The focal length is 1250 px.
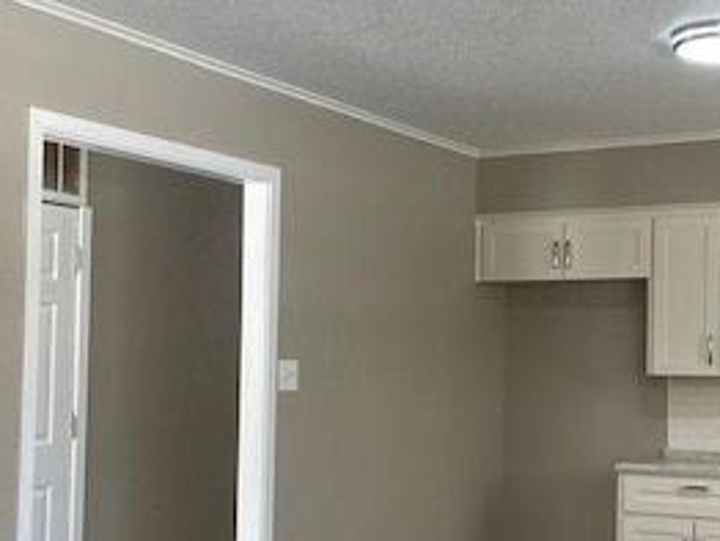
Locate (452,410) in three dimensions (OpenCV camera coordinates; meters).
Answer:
(0.43, 0.66, 5.84)

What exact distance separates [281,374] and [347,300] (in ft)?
1.70

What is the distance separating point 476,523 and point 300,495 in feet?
4.58

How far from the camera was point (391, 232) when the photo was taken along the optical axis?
18.0 ft

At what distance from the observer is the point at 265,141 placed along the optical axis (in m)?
4.80

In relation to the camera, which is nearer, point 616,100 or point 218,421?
point 616,100

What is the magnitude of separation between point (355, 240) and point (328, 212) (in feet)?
0.71

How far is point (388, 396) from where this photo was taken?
17.8 ft

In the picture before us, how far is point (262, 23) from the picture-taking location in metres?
4.06

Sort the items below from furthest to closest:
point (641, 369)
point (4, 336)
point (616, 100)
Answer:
point (641, 369) > point (616, 100) > point (4, 336)

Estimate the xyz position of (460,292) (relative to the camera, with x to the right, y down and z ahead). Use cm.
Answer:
(48, 11, 594)

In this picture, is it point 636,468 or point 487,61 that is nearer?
point 487,61

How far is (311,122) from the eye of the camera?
5038 mm

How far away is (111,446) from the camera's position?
5.74m

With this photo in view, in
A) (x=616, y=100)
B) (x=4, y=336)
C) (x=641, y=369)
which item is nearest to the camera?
(x=4, y=336)

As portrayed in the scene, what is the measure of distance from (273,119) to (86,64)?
3.00ft

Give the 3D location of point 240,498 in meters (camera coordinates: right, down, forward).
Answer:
(-0.45, 0.86, 4.76)

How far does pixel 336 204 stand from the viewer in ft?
16.9

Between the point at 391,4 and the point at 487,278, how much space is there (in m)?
2.45

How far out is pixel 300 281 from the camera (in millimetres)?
4934

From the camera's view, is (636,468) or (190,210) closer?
(636,468)

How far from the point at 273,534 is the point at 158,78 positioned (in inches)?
67.5

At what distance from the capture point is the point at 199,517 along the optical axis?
6.13 metres
